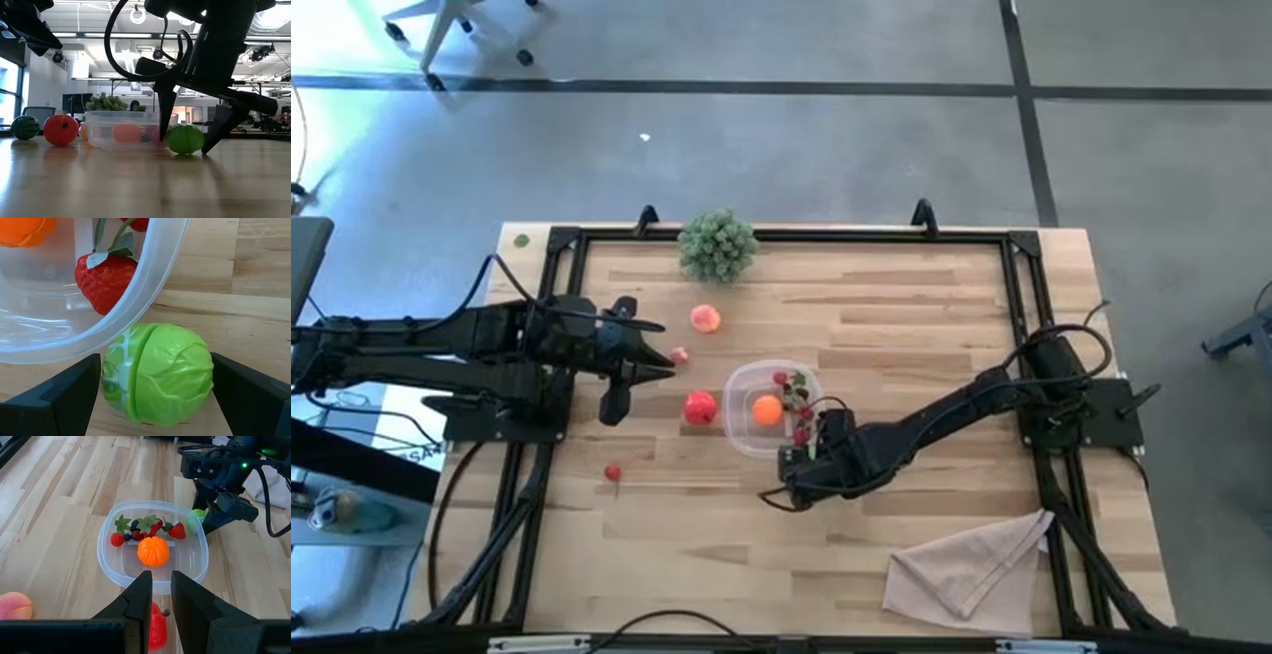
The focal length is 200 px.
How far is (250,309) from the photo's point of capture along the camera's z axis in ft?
0.348

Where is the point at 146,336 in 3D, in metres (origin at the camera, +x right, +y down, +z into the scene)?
(0.001, 0.004, 0.090)

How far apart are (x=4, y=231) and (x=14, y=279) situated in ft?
0.135

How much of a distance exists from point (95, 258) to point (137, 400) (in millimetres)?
72

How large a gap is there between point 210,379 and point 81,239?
0.366 feet

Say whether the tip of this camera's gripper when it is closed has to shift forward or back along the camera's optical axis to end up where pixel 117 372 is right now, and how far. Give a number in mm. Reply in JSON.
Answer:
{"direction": "back", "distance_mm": 21}

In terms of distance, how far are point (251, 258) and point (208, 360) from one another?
59 mm

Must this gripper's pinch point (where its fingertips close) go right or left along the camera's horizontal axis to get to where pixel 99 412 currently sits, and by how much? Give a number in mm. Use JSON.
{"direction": "left", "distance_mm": 37}

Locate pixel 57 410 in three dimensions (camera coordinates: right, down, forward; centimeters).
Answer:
(-2.8, 2.6, 6.0)

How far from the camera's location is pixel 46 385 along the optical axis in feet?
0.223

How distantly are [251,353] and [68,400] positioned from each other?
93 mm

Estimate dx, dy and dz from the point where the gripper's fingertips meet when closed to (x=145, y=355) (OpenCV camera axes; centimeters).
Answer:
(-0.6, -0.7, -2.4)

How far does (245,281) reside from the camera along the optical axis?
4.16 inches

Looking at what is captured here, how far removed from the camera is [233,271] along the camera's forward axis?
0.350 ft

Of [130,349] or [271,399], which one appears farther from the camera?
[130,349]

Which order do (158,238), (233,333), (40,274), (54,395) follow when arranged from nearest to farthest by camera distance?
1. (54,395)
2. (158,238)
3. (233,333)
4. (40,274)

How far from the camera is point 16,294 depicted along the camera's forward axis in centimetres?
13.8

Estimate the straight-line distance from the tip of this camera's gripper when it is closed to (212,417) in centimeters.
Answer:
4.6

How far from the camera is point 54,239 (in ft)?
0.423

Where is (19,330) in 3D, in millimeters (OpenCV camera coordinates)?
(-91, 2, 139)

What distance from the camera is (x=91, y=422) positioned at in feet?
0.434

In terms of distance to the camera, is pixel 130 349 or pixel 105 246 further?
pixel 105 246

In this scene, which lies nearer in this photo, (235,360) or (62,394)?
(62,394)

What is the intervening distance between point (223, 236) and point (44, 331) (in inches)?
4.98

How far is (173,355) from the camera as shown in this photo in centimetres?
8.3

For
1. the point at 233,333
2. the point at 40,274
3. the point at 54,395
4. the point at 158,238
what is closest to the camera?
the point at 54,395

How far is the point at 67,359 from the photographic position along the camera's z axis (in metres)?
0.132
